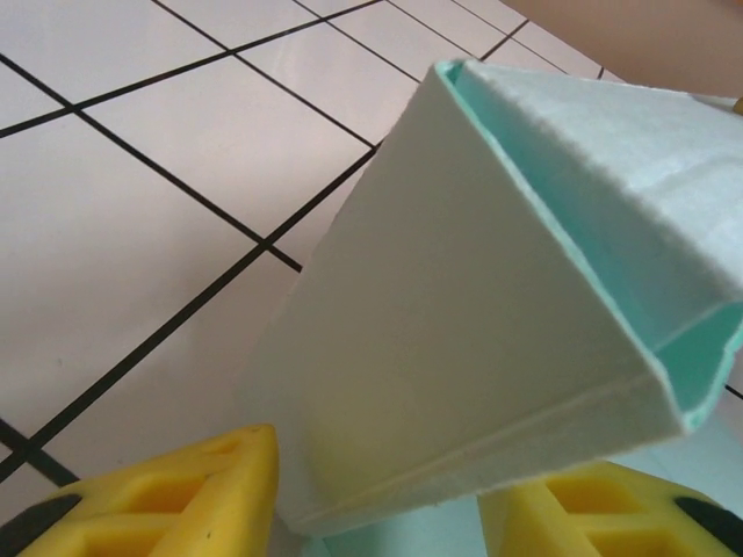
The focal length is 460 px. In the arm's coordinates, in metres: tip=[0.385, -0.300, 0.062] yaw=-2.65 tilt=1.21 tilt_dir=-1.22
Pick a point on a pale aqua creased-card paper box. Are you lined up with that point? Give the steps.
Pale aqua creased-card paper box: pixel (512, 310)
Spot straight below the gripper: (376, 448)
Gap right in the picture ~ -0.006 m, ignoring height (the point only appears right of the landing spot because of the viewpoint)
Gap up in the picture ~ -0.007 m, ignoring height (the point only appears above the landing spot because of the viewpoint)
Picture right, in the arm's axes = (cos(yaw), sin(yaw)) = (cos(-2.65), sin(-2.65)) = (-0.882, -0.472)
Picture up, in the arm's axes = (-sin(yaw), cos(yaw)) = (0.472, -0.882)
Move = gap right * picture right + gap up * picture up = -0.006 * (-0.882, -0.472) + (-0.007) * (0.472, -0.882) = (0.002, 0.009) m
New position = tip + move = (0.385, -0.300) + (0.002, 0.009) = (0.387, -0.291) m
Distance to move = sqrt(0.002**2 + 0.009**2) = 0.009 m
Lined up (within 0.02 m)? 0.009 < 0.02, so yes
